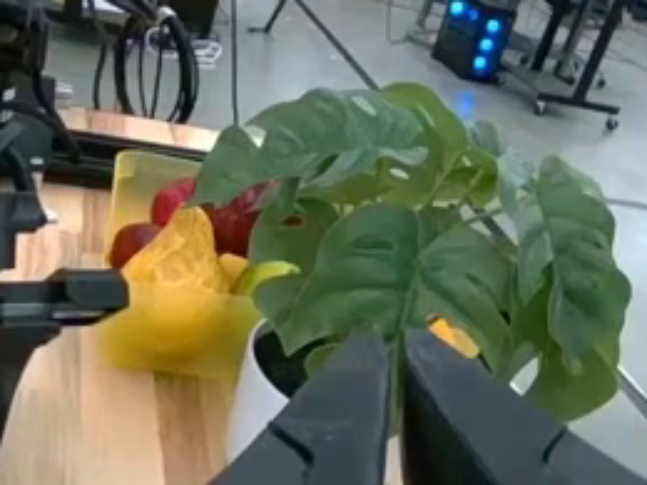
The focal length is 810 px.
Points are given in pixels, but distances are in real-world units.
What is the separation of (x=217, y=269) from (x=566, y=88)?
4928 millimetres

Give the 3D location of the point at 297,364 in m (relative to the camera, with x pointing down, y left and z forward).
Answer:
(0.061, 0.013, 0.411)

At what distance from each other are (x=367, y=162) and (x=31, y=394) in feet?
0.831

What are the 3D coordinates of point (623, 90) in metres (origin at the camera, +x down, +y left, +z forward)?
(-1.073, -2.112, 5.694)

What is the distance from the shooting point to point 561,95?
15.953 ft

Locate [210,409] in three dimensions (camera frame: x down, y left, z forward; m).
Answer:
(0.100, 0.068, 0.489)

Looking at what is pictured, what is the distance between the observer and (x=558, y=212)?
1.112 feet

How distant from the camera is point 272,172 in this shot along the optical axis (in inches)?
13.71

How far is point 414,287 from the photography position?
320 millimetres

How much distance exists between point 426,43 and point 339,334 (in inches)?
208.44

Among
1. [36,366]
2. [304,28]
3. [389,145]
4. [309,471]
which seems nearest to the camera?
[309,471]

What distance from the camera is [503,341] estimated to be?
313 millimetres

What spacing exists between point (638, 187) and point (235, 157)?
4079mm

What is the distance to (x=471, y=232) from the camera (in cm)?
32.8

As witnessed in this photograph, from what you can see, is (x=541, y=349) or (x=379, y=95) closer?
(x=541, y=349)

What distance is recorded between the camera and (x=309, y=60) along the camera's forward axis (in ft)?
14.332

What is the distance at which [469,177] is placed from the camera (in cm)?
34.4

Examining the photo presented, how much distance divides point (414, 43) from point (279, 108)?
202.44 inches

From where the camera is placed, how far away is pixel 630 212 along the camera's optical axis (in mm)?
3778

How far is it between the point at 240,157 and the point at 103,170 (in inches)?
13.71

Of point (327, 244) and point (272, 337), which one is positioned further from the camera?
point (272, 337)

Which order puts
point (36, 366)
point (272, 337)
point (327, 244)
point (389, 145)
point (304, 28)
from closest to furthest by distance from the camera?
1. point (327, 244)
2. point (389, 145)
3. point (272, 337)
4. point (36, 366)
5. point (304, 28)
